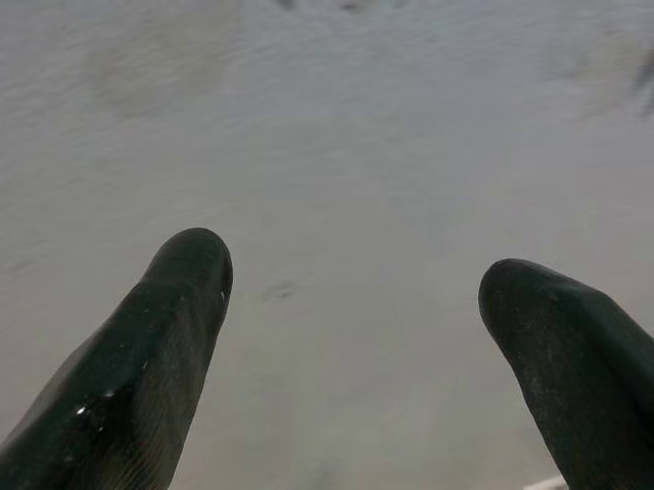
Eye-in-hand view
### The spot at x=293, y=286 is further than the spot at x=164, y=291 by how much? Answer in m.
0.226 m

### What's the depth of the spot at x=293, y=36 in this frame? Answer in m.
0.208 m

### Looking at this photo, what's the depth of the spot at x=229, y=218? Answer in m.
0.253 m

